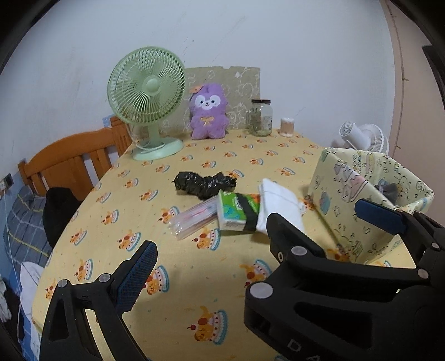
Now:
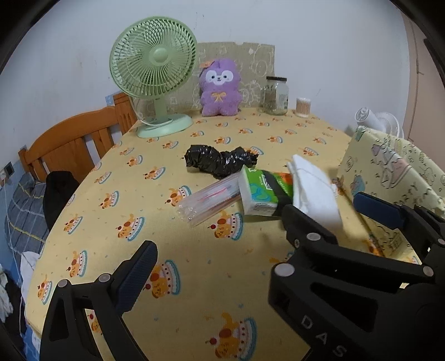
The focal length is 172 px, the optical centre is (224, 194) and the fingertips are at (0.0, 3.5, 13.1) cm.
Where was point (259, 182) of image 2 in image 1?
[231, 203]
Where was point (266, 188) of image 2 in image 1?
[237, 208]
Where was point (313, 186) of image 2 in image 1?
[276, 205]
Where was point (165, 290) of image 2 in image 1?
[157, 289]
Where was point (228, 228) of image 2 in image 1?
[208, 241]
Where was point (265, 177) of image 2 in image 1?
[238, 198]
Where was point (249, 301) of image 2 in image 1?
[221, 297]
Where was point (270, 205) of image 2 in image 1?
[239, 222]
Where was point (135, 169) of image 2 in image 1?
[132, 190]
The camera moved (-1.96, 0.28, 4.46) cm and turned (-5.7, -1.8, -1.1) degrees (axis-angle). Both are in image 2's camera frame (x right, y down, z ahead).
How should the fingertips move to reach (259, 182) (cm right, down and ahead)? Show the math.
In image 1: (231, 203)
Lens distortion: small
With the camera's turn undone = (231, 203) rotated by (5.7, 1.8, 1.1) degrees = (236, 186)
Parallax in x = 236 − 259 = -23 px
Pixels from centre = 236 − 224 = 12 px
Depth = (focal length × move right − pixels from centre × move ahead) ÷ parallax = (172 × (-1.96) − 12 × 4.46) ÷ (-23) = (-337.12 − 53.52) ÷ (-23) = -390.64 ÷ (-23) = 17.0 cm
Right of the camera = (x − centre x) × depth ÷ focal length = (259 − 224) × 17.0 ÷ 172 = 3.5 cm
Down from the camera = (y − centre y) × depth ÷ focal length = (182 − 194) × 17.0 ÷ 172 = -1.2 cm
Offset = (right, down, depth) − fingertips = (3.5, -1.2, 17.0) − (0.0, 3.5, 13.1) = (3.5, -4.7, 3.9) cm
Is that point where the fingertips would close? no
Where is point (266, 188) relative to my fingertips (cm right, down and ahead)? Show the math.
In image 1: (237, 208)
Lens distortion: small
With the camera's turn undone = (237, 208) rotated by (5.7, 1.8, 1.1) degrees = (242, 191)
Parallax in x = 242 − 266 = -24 px
Pixels from centre = 242 − 224 = 18 px
Depth = (focal length × move right − pixels from centre × move ahead) ÷ parallax = (172 × (-1.96) − 18 × 4.46) ÷ (-24) = (-337.12 − 80.28) ÷ (-24) = -417.4 ÷ (-24) = 17.4 cm
Right of the camera = (x − centre x) × depth ÷ focal length = (266 − 224) × 17.4 ÷ 172 = 4.2 cm
Down from the camera = (y − centre y) × depth ÷ focal length = (188 − 194) × 17.4 ÷ 172 = -0.6 cm
Offset = (right, down, depth) − fingertips = (4.2, -0.6, 17.4) − (0.0, 3.5, 13.1) = (4.2, -4.1, 4.3) cm
Is that point where the fingertips would close? no
